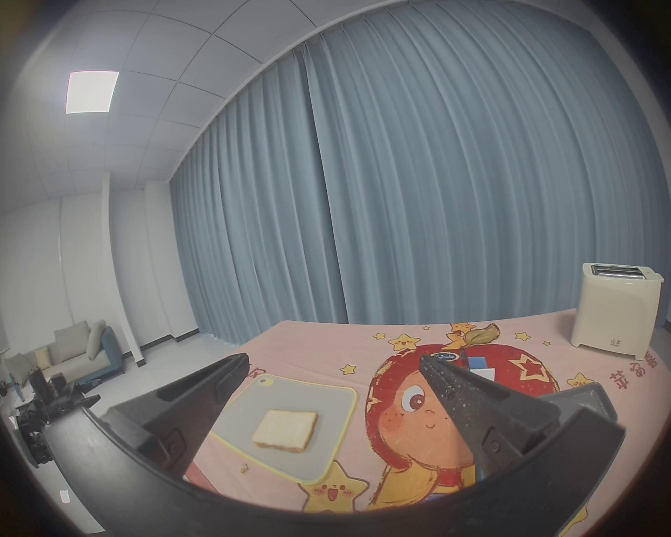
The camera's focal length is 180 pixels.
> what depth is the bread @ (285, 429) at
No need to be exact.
23 centimetres.
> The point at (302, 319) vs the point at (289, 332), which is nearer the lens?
The point at (289, 332).
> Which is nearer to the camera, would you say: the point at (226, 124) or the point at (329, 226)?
The point at (329, 226).
